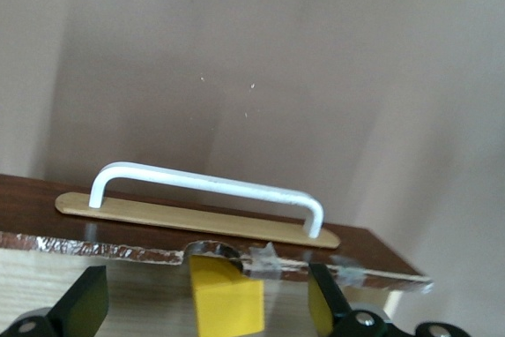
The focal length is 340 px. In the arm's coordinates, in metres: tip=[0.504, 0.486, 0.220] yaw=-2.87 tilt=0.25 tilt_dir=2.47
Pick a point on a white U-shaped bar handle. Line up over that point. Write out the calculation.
White U-shaped bar handle: pixel (118, 170)
Where the gripper would land: (188, 137)
Error right in the image ~ -0.049 m
Error up in the image ~ 0.025 m, after correcting for the viewing angle (in raw pixels, the point is below the landing spot)
Image right, in the arm's axes = (cos(yaw), sin(yaw)) = (cos(-2.87), sin(-2.87)) = (-0.963, -0.268)
Image up, in the arm's axes = (-sin(yaw), cos(yaw)) = (0.268, -0.963)
Move = error right * image right + error up * image up = -0.049 * (-0.963, -0.268) + 0.025 * (0.268, -0.963) = (0.054, -0.011) m
Target = tip + move = (0.504, 0.486) + (0.054, -0.011) = (0.558, 0.475) m
Length of the move = sqrt(0.054**2 + (-0.011)**2) = 0.055 m
Lined up before moving (within 0.02 m)? 0.055 >= 0.02, so no
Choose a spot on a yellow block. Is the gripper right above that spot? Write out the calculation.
Yellow block: pixel (227, 298)
Where the gripper would land: (188, 137)
Error right in the image ~ 0.016 m
Error up in the image ~ -0.067 m
Image right, in the arm's axes = (cos(yaw), sin(yaw)) = (cos(-2.87), sin(-2.87)) = (-0.963, -0.268)
Image up, in the arm's axes = (-sin(yaw), cos(yaw)) = (0.268, -0.963)
Move = error right * image right + error up * image up = 0.016 * (-0.963, -0.268) + (-0.067) * (0.268, -0.963) = (-0.033, 0.060) m
Target = tip + move = (0.504, 0.486) + (-0.033, 0.060) = (0.471, 0.546) m
Length of the move = sqrt((-0.033)**2 + 0.060**2) = 0.068 m
Lined up (within 0.02 m)? 0.068 >= 0.02, so no
